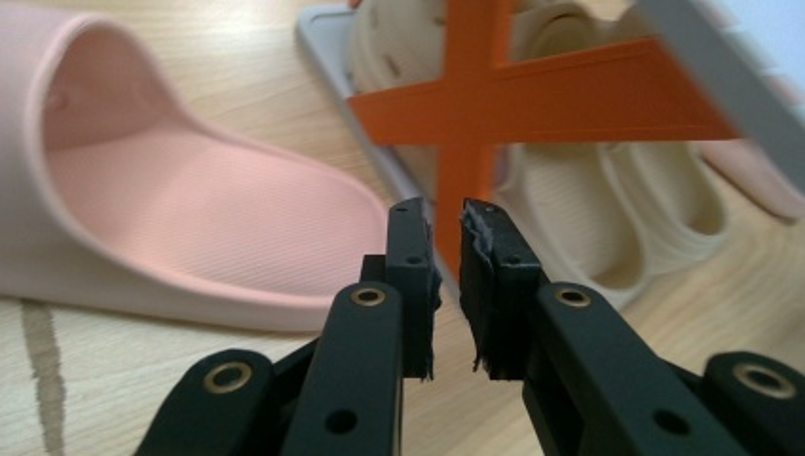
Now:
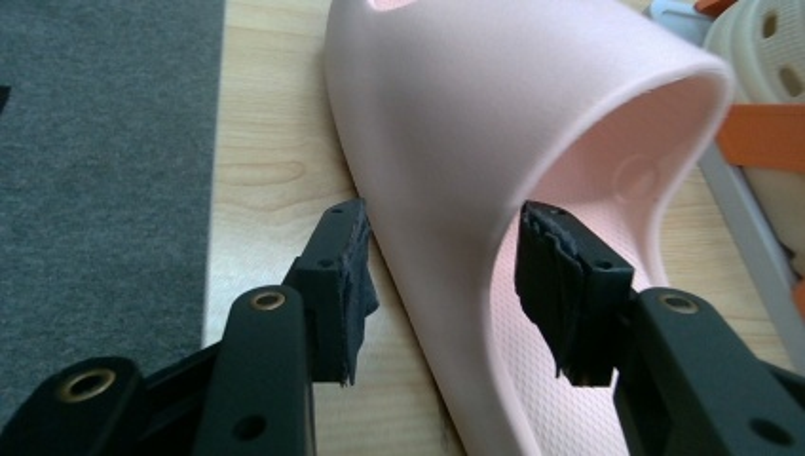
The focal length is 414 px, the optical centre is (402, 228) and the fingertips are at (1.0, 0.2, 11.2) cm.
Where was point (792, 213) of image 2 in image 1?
[426, 174]
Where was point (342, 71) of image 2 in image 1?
out of view
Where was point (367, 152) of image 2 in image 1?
out of view
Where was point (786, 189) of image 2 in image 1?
[417, 158]
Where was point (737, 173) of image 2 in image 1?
[385, 150]
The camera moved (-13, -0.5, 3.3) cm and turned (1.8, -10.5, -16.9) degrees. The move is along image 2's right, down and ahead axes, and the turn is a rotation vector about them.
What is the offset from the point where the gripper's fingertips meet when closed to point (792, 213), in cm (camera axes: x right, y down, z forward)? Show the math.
In image 1: (426, 174)
Lens distortion: small
With the camera's turn undone = (426, 174) rotated by (-1.8, 10.5, 16.9) degrees = (516, 206)
Disparity in x = 516 - 792 = -276 px
Pixels from centre = 516 - 402 = 114 px
Depth = (focal length * move right - pixels from centre * move ahead) / disparity = (414 * (-13) - 114 * 3.3) / (-276) = (-5382 - 376.2) / (-276) = -5758.2 / (-276) = 20.9 cm
Right of the camera ≈ 19.9 cm
Down from the camera ≈ -0.7 cm
Offset = (right, down, depth) - fingertips = (19.9, -0.7, 20.9) - (1.0, 0.2, 11.2) = (18.9, -0.9, 9.7) cm
Would the fingertips close on that exact spot? no
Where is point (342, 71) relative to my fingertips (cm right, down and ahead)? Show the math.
In image 1: out of view, so can't triangulate
Depth ≈ 13.9 cm
Right of the camera = (x - centre x) * depth / focal length = (342 - 402) * 13.9 / 414 = -2.0 cm
Down from the camera = (y - centre y) * depth / focal length = (71 - 228) * 13.9 / 414 = -5.3 cm
Offset = (right, down, depth) - fingertips = (-2.0, -5.3, 13.9) - (1.0, 0.2, 11.2) = (-3.0, -5.5, 2.7) cm
Would the fingertips close on that exact spot? no
